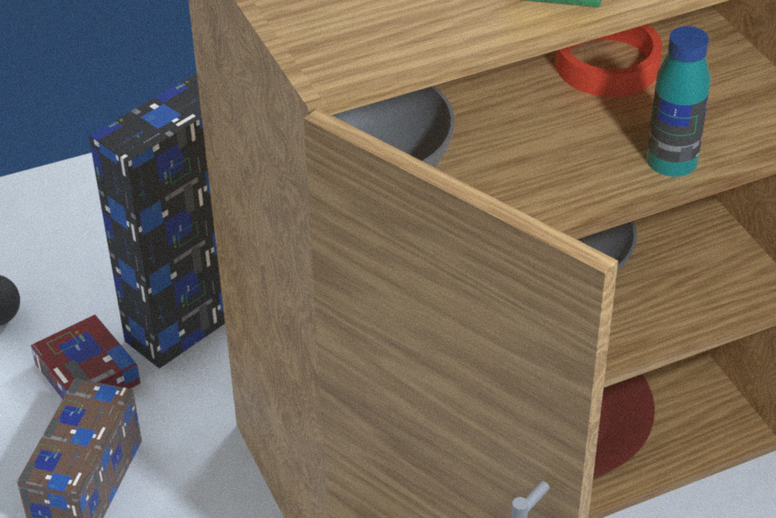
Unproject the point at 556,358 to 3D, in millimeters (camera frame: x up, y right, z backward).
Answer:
(-64, 108, -1051)

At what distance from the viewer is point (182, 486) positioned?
63.50 inches

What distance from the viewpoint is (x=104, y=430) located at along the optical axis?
1.56 meters

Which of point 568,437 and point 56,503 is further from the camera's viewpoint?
point 56,503

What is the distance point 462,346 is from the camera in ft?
3.65

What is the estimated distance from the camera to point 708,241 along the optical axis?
5.123 ft

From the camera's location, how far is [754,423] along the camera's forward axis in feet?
5.41

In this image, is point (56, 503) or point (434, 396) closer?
point (434, 396)

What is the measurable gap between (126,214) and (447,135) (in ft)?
1.37

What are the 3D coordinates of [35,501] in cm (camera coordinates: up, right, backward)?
(-22.7, -33.1, -153.6)

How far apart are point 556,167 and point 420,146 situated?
113mm

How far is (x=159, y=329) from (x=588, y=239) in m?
0.46

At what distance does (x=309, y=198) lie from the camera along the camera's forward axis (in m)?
1.13

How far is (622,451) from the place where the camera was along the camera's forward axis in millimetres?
1604

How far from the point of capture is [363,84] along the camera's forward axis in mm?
1111

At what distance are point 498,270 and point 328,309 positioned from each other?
0.640ft

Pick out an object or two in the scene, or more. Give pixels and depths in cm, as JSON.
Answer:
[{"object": "box", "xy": [82, 453], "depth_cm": 154.4}]

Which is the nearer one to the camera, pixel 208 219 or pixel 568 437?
pixel 568 437
